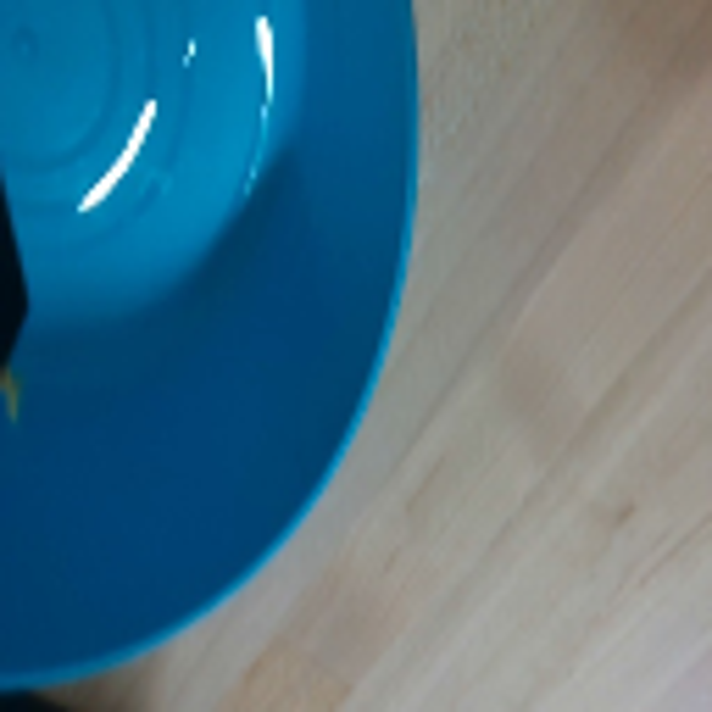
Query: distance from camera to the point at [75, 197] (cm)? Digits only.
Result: 14
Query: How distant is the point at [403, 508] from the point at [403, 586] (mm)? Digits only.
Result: 22
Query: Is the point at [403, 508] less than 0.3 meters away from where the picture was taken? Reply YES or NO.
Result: YES
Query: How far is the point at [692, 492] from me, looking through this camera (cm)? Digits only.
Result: 20
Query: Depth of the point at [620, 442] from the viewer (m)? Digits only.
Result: 0.19
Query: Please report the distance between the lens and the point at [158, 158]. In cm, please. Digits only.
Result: 13
